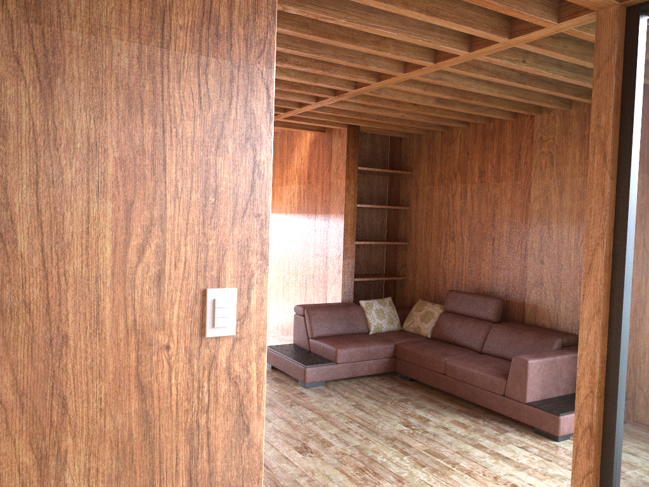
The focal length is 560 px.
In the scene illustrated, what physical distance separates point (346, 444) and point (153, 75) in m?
2.68

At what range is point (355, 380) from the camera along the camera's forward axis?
15.9 ft

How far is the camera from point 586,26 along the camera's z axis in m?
2.68

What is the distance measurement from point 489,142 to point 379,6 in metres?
2.93

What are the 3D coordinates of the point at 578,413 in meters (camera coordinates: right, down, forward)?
(1.08, 0.73, 2.47)

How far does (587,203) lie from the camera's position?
8.01 ft

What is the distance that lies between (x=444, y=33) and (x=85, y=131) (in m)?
2.21

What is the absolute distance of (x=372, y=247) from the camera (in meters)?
6.35

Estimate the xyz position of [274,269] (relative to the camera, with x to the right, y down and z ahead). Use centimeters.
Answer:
(-73, 29, 699)

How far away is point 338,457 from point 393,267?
10.8 ft

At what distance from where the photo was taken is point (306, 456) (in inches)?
127

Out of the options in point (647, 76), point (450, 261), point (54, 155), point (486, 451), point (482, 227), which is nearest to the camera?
point (54, 155)

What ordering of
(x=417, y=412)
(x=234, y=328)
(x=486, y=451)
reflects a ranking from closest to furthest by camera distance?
(x=234, y=328), (x=486, y=451), (x=417, y=412)

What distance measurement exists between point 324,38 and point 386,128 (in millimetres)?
2718

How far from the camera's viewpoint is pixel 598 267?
2396mm

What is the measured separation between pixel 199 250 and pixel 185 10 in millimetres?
592

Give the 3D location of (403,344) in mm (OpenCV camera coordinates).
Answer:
(612, 854, 4936)

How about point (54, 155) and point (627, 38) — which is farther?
point (627, 38)

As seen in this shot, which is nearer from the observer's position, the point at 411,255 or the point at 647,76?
the point at 647,76

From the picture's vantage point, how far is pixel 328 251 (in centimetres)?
589

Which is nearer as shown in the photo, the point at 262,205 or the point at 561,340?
the point at 262,205

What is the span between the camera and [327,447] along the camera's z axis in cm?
338

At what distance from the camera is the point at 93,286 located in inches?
51.3
